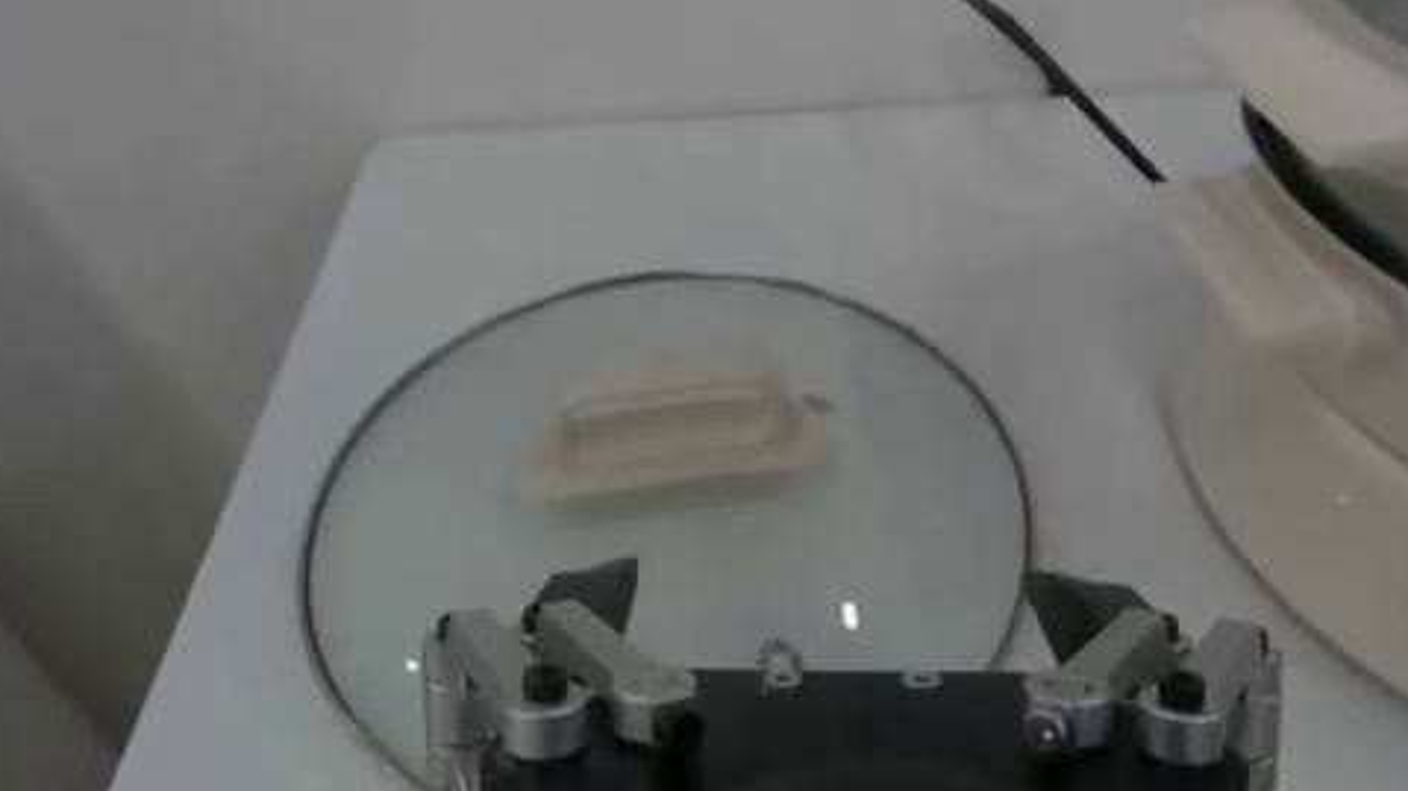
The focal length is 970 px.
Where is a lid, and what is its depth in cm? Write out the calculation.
Location: (709, 427)
Edge pixels: (300, 573), (1003, 431)
Size in the image = √((1003 − 300)² + (573 − 431)²) = 717 px
Real size ≈ 27.8 cm
Distance = focal length × real size / size in the image = 970 × 27.8 / 717 = 37.6 cm
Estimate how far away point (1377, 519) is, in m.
0.295
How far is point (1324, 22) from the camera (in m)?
0.262
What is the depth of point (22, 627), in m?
0.816
